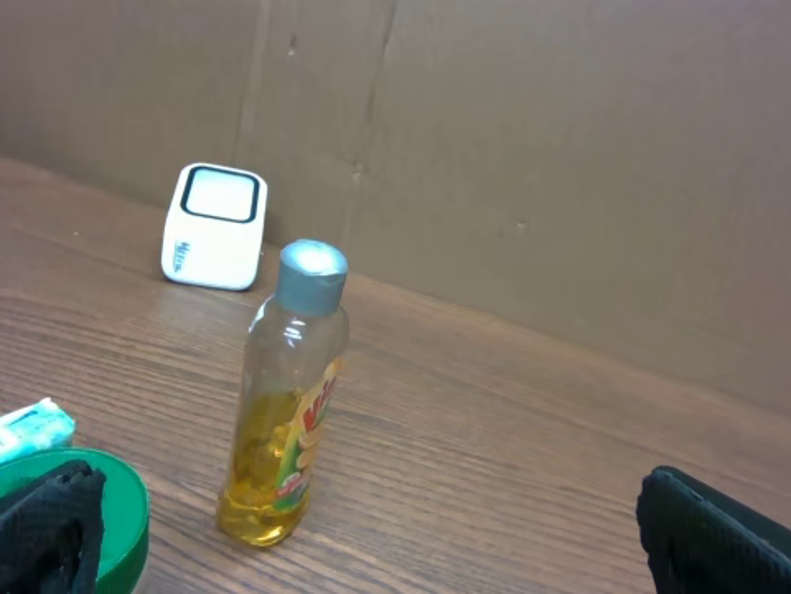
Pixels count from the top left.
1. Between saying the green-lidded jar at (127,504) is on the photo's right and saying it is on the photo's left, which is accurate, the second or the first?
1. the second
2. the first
1
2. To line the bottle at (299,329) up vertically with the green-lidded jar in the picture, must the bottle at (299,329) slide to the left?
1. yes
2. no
1
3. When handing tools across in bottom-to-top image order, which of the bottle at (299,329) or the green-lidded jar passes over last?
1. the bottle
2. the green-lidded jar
1
